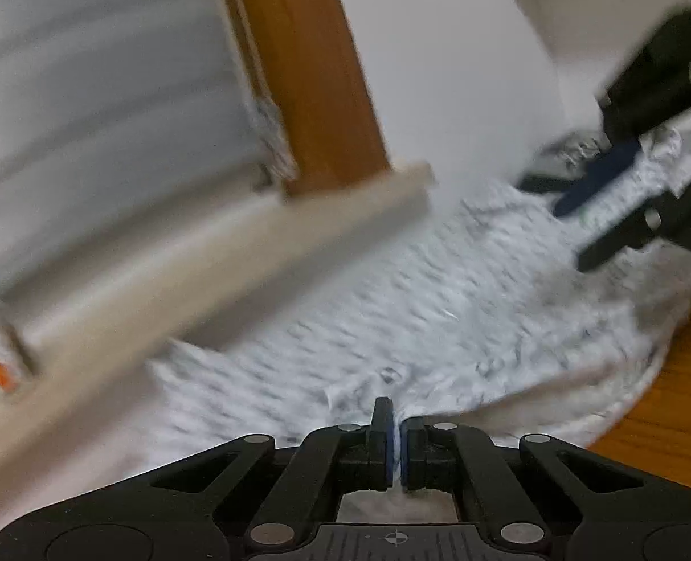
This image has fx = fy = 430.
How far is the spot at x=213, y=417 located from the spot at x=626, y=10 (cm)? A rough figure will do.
97 centimetres

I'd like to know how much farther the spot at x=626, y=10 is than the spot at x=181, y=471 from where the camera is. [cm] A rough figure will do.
51 centimetres

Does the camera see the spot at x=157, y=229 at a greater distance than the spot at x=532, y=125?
No

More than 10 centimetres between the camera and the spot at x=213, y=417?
Yes

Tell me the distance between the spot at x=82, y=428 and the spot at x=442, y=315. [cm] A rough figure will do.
32 centimetres

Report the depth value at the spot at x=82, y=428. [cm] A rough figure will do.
30 centimetres

